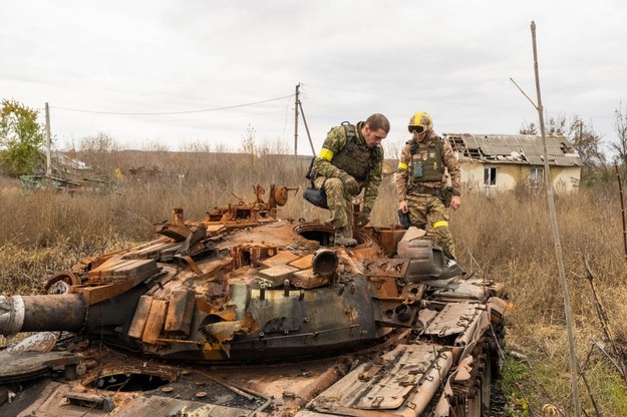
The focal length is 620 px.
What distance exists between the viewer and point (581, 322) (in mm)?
9758

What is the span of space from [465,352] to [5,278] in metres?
9.27

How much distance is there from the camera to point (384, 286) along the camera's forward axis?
15.5ft

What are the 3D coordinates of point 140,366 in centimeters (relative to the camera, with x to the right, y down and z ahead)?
(-124, 114, 446)

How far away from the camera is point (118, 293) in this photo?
443cm

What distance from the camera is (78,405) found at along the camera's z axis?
3818 millimetres

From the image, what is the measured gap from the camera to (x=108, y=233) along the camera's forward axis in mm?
14000

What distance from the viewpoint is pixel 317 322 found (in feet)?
14.4

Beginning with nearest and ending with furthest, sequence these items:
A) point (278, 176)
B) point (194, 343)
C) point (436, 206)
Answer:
1. point (194, 343)
2. point (436, 206)
3. point (278, 176)

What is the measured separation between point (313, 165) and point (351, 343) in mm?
2347

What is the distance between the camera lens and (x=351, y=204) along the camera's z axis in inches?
242

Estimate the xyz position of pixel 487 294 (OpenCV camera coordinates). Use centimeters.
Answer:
(203, 100, 725)

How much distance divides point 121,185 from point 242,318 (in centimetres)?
1379

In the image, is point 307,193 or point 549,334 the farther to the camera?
point 549,334

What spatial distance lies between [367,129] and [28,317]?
358 cm

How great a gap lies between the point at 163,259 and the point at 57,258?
8223mm

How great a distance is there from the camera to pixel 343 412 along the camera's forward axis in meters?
3.53

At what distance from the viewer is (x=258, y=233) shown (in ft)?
18.3

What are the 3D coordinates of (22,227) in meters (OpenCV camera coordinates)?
(-5.95, 0.38, 12.70)

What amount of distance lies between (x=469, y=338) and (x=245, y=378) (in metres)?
2.15

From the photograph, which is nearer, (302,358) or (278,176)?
(302,358)

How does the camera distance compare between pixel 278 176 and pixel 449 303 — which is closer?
pixel 449 303

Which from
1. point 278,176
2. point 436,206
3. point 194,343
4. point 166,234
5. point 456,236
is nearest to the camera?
point 194,343
